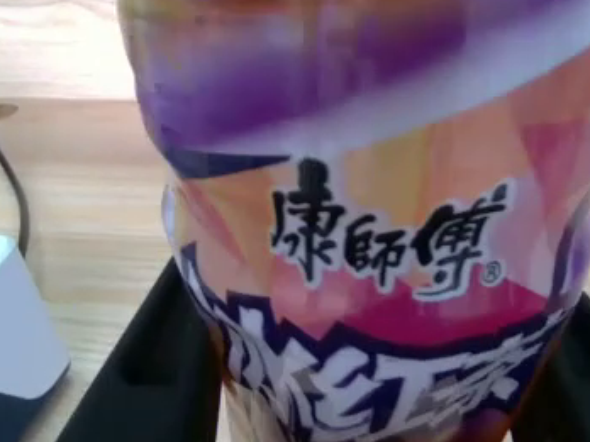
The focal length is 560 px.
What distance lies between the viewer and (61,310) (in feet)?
0.92

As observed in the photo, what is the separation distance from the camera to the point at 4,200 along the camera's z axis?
37.7 centimetres

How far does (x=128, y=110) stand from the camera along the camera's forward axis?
0.50 meters

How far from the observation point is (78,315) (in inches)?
10.81

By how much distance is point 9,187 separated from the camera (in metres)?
0.39

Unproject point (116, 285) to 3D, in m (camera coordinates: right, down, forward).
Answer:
(-0.093, 0.034, 0.291)

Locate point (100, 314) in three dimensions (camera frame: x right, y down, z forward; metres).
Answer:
(-0.095, 0.046, 0.273)

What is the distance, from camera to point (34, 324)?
0.21m

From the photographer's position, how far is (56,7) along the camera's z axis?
19.70 inches

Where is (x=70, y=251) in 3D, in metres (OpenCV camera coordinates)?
(-0.129, 0.018, 0.321)

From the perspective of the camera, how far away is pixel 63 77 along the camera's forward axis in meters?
0.54

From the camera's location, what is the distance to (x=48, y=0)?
1.633 ft

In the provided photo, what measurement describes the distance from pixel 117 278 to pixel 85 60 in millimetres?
305
